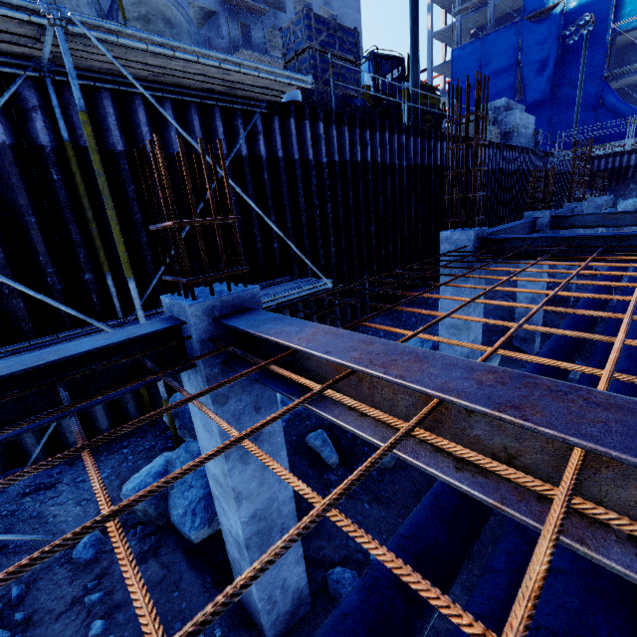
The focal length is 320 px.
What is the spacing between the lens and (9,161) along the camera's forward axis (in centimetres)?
462

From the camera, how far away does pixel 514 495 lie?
1.13m

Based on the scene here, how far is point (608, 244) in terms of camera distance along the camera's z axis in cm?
436

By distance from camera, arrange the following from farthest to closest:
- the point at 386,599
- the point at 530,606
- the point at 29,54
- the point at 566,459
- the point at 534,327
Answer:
1. the point at 29,54
2. the point at 386,599
3. the point at 534,327
4. the point at 566,459
5. the point at 530,606

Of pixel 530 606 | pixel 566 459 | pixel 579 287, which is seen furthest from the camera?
pixel 579 287

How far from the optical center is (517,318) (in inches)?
393

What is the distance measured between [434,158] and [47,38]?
12.2 meters

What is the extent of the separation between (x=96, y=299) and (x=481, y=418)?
20.8ft

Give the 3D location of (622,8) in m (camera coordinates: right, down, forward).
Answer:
(29.33, -29.90, 30.72)

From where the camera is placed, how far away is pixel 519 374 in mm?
1210

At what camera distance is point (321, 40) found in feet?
30.2

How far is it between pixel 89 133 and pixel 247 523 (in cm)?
480

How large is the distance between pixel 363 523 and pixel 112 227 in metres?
5.79

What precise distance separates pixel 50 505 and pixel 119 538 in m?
5.58

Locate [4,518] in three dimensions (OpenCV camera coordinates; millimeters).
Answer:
(-4471, 2842, 4535)

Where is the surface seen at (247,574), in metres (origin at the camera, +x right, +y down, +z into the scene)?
(-0.16, 0.58, 0.72)

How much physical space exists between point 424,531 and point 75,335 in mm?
5765

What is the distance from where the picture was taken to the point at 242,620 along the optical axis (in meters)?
3.66

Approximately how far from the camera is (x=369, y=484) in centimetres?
591

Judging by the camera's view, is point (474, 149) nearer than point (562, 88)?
Yes

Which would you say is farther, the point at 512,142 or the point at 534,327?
the point at 512,142

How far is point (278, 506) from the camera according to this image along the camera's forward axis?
321 cm

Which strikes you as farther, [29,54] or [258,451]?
[29,54]
